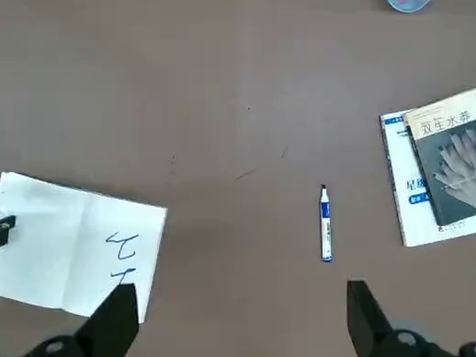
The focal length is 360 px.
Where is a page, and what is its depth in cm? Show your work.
Position in the image: (118, 245)
Opposite edges: (75, 251), (154, 268)
Size in the image = sqrt((154 - 75)**2 + (268 - 251)**2) = 81 px
True size ~ 14.0 cm
Depth = focal length * true size / size in the image = 360 * 14.0 / 81 = 62.2 cm
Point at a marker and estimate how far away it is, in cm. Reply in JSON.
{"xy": [325, 221], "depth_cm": 62.4}
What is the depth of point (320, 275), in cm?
63.7
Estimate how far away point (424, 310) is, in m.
0.64
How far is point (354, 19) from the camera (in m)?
0.62
